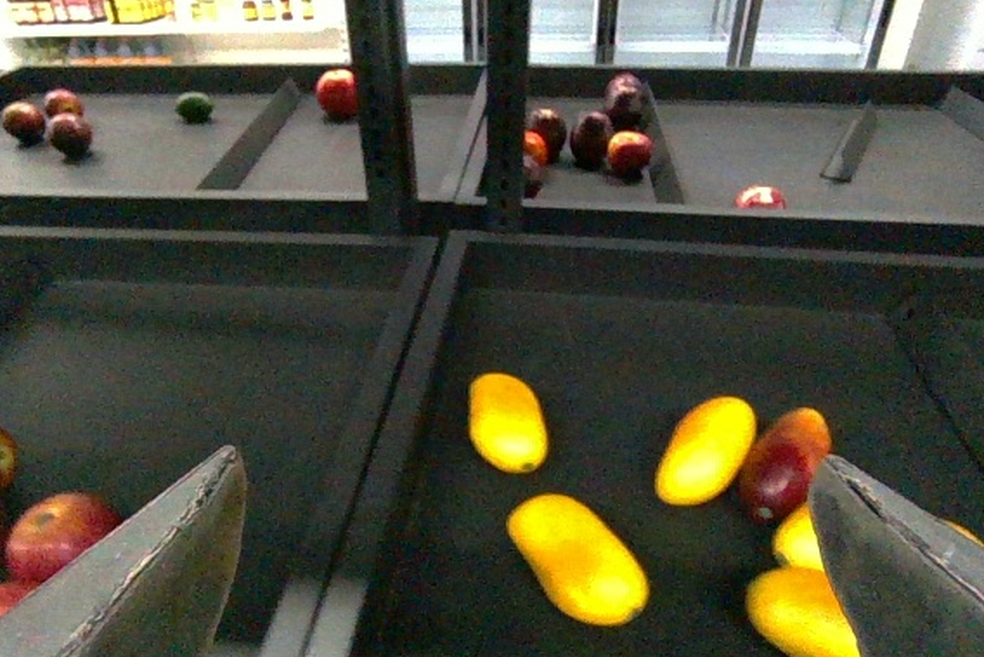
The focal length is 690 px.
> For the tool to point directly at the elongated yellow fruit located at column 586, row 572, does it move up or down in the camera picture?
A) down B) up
A)
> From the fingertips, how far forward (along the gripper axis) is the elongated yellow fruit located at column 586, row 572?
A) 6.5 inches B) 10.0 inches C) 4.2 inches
B)
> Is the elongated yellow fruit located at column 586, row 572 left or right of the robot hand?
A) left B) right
B)
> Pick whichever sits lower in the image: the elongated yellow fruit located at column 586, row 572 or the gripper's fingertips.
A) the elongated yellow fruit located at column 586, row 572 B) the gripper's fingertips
A)
